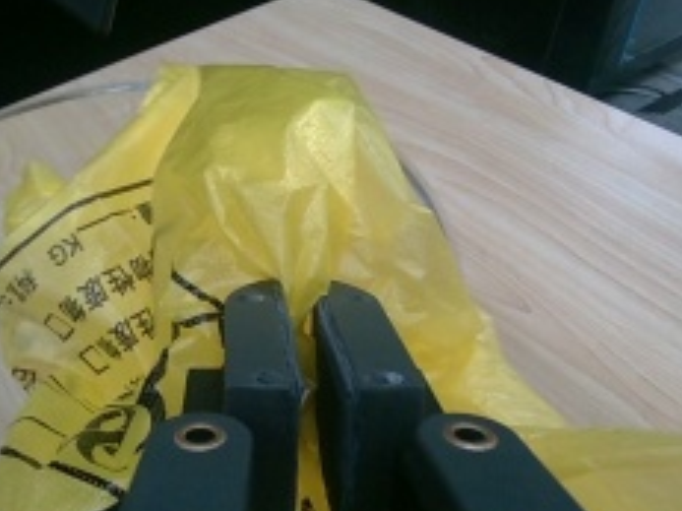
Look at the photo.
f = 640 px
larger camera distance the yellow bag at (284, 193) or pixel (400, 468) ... the yellow bag at (284, 193)
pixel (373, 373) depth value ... 0.079 m
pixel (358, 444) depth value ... 0.077 m
